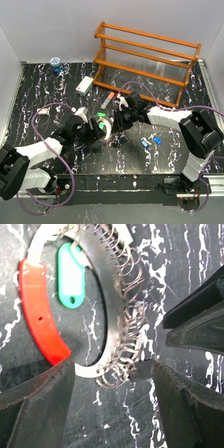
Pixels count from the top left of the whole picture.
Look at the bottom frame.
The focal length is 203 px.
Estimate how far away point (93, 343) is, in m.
0.18
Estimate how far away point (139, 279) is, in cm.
20.7
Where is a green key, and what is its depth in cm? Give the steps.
Pixel: (71, 275)
Edges: (71, 251), (71, 308)
Apparent span = 308 - 251 = 57 px
Real span ≈ 4.3 cm
Depth = focal length · real span / apparent span = 203 · 4.3 / 57 = 15.3 cm
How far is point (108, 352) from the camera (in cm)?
19.3
